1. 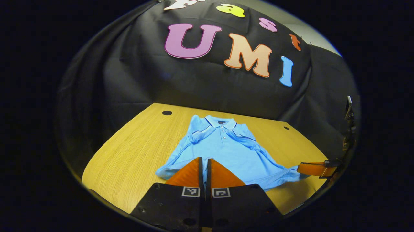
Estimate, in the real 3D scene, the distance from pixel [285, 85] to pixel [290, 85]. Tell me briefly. That's roughly 0.067 m.
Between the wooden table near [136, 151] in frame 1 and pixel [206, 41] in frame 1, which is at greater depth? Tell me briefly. Pixel [206, 41] in frame 1 is more distant.
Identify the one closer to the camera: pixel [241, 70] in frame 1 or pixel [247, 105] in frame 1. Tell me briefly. Pixel [241, 70] in frame 1, by the look of it.
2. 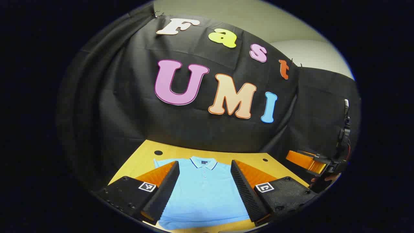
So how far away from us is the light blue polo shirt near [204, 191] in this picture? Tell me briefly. Estimated at 0.345 m.
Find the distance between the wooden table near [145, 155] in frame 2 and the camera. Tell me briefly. 0.491 m.
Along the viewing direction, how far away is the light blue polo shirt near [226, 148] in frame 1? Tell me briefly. Approximately 0.331 m.
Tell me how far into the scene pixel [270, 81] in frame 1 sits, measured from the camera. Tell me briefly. It's 0.550 m away.
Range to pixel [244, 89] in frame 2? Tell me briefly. I'd say 0.637 m.
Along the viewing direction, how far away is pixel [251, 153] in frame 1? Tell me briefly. That's 0.313 m.
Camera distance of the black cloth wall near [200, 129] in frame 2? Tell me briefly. Depth: 0.653 m.
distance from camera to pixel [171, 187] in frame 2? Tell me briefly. Maybe 0.096 m.
